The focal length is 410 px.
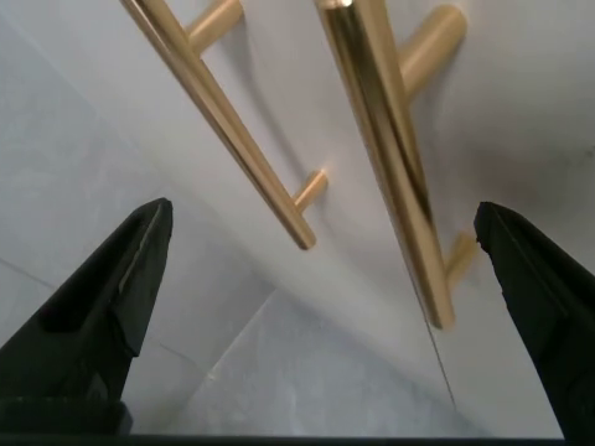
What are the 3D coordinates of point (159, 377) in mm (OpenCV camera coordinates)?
(-258, 290, 760)

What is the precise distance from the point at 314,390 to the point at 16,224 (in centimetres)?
55.6

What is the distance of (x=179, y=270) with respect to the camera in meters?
0.690

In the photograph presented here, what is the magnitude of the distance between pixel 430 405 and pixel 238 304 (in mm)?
397

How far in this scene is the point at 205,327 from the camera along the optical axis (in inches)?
31.06

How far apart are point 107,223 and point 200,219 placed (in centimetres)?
14.6

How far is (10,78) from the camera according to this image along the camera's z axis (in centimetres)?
42.2

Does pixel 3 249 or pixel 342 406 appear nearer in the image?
pixel 3 249

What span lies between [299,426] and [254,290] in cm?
26.9

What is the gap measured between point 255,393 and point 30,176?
0.560m

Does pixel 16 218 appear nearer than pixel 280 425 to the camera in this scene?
Yes

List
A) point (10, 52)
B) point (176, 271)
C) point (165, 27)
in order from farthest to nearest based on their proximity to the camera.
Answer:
point (176, 271) → point (10, 52) → point (165, 27)

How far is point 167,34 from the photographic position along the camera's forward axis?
0.122m

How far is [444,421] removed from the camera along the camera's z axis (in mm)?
648

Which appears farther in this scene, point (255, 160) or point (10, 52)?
point (10, 52)

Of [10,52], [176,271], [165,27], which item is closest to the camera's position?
[165,27]

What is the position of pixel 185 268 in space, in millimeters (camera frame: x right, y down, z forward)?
(-191, 77, 695)

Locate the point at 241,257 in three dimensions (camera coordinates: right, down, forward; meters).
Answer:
(-0.104, 0.064, 0.760)

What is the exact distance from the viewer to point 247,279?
2.662 ft

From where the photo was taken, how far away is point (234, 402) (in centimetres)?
81.1

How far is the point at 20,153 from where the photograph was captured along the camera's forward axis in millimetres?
461

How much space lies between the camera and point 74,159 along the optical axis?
0.504m
